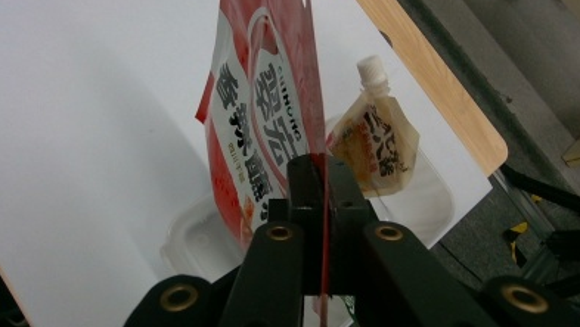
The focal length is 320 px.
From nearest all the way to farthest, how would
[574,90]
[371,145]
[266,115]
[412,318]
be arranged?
1. [412,318]
2. [266,115]
3. [371,145]
4. [574,90]

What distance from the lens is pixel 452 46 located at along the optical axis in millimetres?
1354

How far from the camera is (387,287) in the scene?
0.059m

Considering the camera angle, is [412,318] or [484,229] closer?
[412,318]

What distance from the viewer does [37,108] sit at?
307mm

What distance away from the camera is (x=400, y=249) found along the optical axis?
0.213 feet

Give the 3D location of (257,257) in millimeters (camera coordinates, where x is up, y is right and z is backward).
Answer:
(-19, -6, -64)

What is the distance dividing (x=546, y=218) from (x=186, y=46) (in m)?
1.448

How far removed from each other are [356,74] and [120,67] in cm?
28.0

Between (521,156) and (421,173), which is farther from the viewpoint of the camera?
(521,156)

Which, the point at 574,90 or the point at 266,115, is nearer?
the point at 266,115

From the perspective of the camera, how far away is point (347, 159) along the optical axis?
1.009 feet

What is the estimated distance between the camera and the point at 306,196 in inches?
3.32

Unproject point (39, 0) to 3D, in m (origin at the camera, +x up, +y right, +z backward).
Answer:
(0.174, -0.267, -0.335)

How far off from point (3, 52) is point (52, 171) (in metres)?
0.134

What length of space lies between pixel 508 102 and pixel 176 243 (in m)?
1.509

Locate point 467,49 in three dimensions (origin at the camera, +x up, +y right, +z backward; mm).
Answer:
(493, 762, -1372)

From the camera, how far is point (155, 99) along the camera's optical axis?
13.42 inches

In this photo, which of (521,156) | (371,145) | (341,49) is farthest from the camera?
(521,156)

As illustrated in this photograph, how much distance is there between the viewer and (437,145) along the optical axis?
42.3cm

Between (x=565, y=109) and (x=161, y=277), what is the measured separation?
71.38 inches

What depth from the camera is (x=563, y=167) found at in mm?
1342

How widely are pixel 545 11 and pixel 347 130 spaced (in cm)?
191.1
